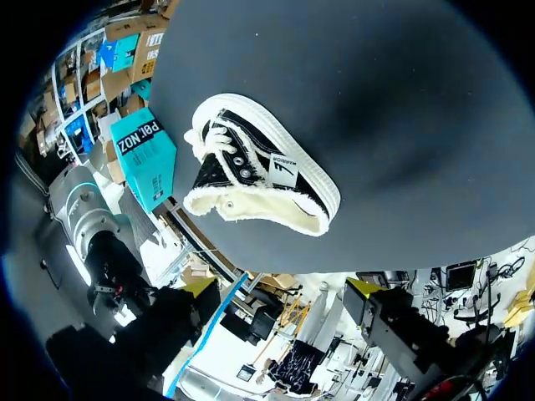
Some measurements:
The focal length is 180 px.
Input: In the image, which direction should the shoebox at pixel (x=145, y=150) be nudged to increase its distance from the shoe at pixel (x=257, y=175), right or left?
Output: left
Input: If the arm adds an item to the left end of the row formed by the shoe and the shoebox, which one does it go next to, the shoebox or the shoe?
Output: the shoebox
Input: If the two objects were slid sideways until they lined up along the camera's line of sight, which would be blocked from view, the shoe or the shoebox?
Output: the shoebox
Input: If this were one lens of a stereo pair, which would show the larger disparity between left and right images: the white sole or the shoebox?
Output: the white sole
